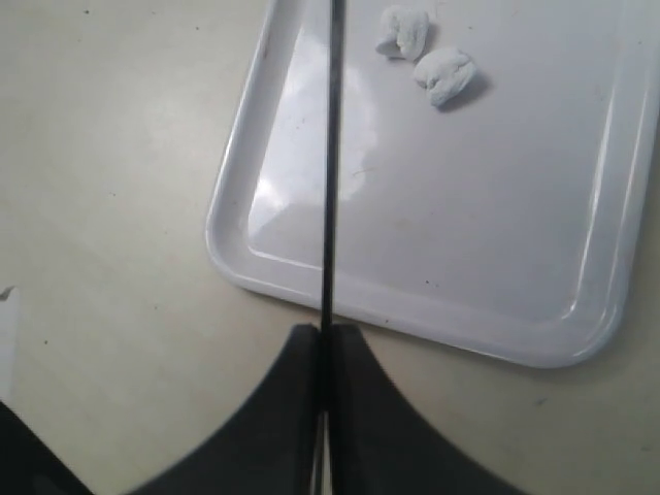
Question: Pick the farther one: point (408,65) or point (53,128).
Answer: point (53,128)

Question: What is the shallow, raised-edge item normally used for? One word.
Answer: Carrying

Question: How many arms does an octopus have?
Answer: Eight arms

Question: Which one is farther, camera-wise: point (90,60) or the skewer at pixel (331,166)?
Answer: point (90,60)

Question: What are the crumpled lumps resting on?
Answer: The crumpled lumps are on the white tray.

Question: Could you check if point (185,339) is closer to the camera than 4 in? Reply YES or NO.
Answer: NO

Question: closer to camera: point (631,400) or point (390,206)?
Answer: point (631,400)

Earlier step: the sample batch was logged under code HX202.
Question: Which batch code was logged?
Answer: HX202

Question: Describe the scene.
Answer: A white tray with rounded corners sits on a beige, speckled surface, with two small, crumpled white lumps on it. A long, thin, dark rod runs down the middle of the view to dark gripper fingers at the bottom.

